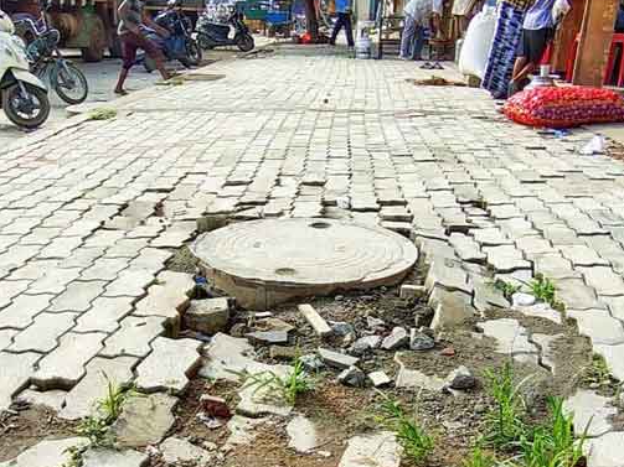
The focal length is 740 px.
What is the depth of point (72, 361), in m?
2.758
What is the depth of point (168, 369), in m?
2.707
